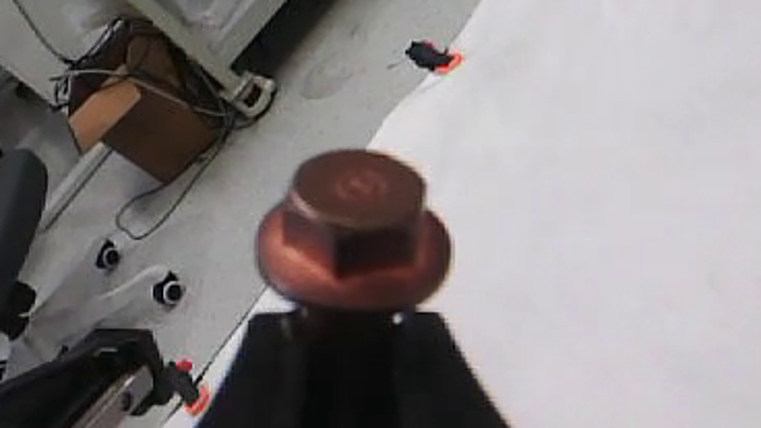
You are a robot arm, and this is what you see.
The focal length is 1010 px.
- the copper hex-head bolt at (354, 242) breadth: 18 mm.
